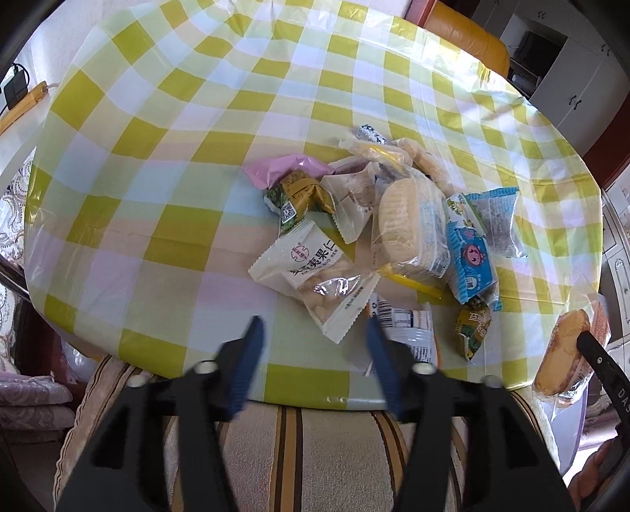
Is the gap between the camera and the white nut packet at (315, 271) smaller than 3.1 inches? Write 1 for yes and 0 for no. 0
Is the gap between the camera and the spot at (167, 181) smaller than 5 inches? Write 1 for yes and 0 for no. 0
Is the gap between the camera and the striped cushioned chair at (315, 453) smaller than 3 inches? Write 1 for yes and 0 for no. 0
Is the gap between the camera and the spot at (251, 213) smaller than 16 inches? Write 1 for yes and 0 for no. 1
